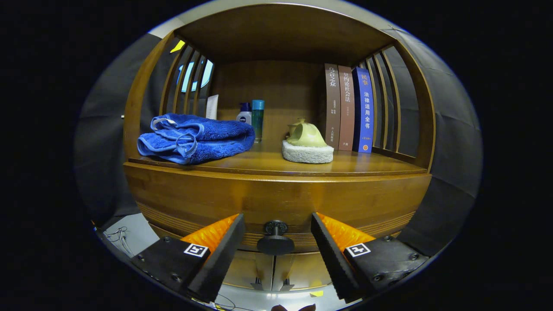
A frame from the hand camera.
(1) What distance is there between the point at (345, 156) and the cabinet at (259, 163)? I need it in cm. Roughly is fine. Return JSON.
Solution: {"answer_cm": 17}
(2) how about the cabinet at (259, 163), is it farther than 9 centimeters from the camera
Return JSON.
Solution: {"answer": true}
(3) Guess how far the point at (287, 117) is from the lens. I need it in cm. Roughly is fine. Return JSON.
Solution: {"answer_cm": 47}
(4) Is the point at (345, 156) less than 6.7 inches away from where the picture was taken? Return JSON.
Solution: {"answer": false}
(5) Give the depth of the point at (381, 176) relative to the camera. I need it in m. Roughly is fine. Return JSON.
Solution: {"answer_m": 0.14}
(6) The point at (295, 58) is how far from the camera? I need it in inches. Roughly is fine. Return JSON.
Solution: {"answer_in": 15}
